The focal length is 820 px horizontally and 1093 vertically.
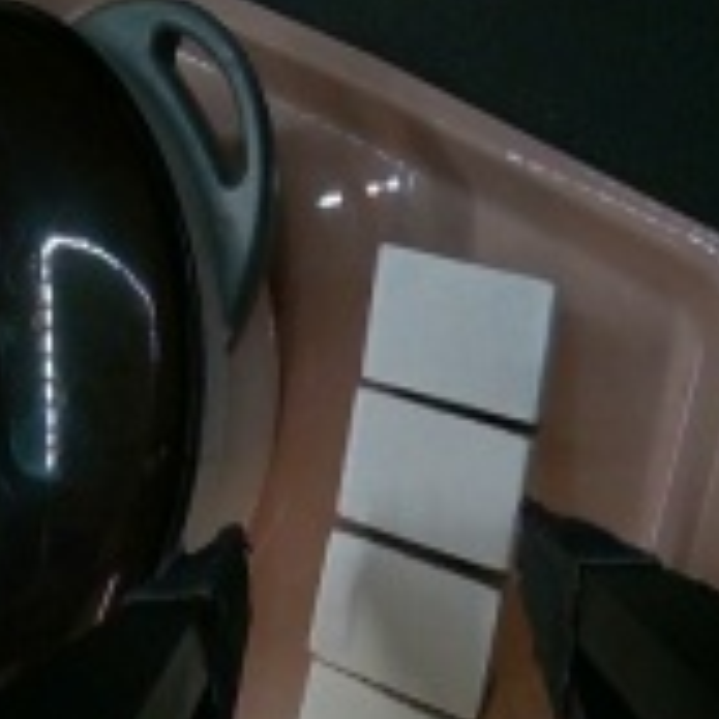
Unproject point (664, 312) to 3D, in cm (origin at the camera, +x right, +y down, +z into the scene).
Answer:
(7.0, -0.8, 19.0)

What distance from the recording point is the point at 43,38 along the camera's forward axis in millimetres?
154

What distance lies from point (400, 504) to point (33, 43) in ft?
0.316

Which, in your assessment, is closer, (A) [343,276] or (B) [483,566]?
(B) [483,566]

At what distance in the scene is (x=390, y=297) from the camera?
0.168 metres

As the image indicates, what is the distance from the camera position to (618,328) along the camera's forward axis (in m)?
0.192

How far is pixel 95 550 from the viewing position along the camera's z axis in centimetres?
14.6

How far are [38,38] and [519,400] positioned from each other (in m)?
0.104

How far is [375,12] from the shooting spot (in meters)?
0.208

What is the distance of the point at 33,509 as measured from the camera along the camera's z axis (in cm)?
14.8

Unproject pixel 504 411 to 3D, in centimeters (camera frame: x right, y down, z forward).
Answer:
(2.8, 0.8, 16.1)

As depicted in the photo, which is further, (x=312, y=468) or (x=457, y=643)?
(x=312, y=468)

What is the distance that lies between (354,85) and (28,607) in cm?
11.7

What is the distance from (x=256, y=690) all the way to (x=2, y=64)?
0.128 metres

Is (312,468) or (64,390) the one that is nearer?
(64,390)

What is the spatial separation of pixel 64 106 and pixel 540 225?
107mm

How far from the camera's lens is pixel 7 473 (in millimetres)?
149

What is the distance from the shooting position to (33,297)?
5.85 inches

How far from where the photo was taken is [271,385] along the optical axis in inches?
7.79

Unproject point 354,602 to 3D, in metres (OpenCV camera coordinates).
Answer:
(-0.001, 0.038, 0.166)
